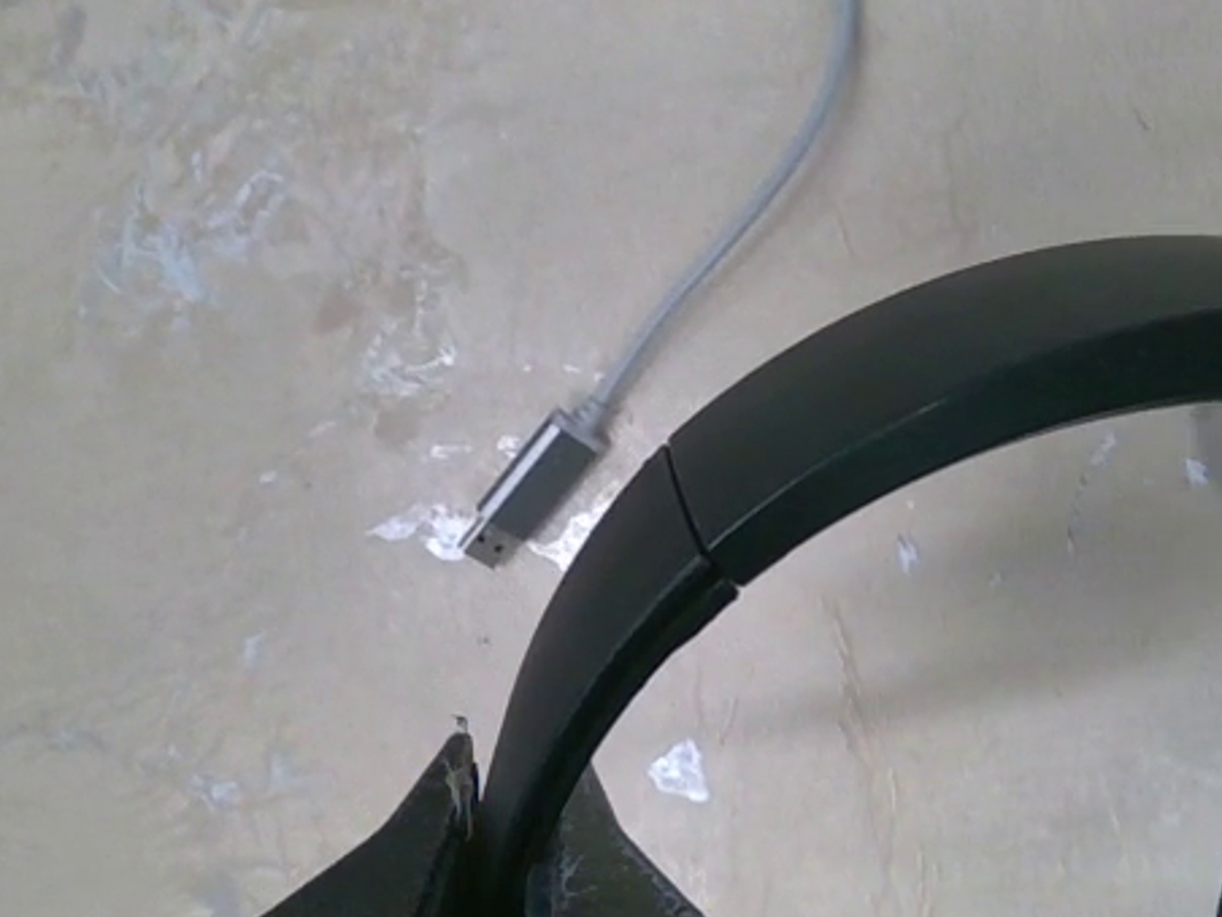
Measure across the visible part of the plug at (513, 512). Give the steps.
Real size: about 4.8 cm
Opposite edges: (475, 562), (581, 425)
Size in pixels = sqrt((581 - 475)^2 + (562 - 425)^2) = 173 px
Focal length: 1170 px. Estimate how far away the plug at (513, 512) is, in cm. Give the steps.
Depth = focal length * real size / size in pixels = 1170 * 4.8 / 173 = 32.5 cm
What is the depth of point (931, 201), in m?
0.290
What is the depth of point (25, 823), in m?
0.379
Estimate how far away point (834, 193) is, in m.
0.295
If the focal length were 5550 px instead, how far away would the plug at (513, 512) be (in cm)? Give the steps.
Depth = focal length * real size / size in pixels = 5550 * 4.8 / 173 = 154.0 cm
